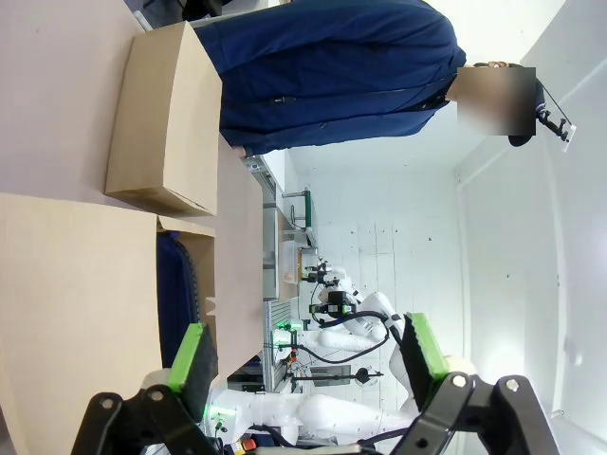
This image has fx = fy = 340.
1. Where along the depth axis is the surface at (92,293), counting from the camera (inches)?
10.0
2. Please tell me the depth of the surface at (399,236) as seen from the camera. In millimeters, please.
3735
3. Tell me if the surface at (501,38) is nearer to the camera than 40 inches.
no
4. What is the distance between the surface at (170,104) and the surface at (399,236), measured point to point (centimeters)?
359.7
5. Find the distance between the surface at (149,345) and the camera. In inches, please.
12.4
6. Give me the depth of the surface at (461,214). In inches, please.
143.9
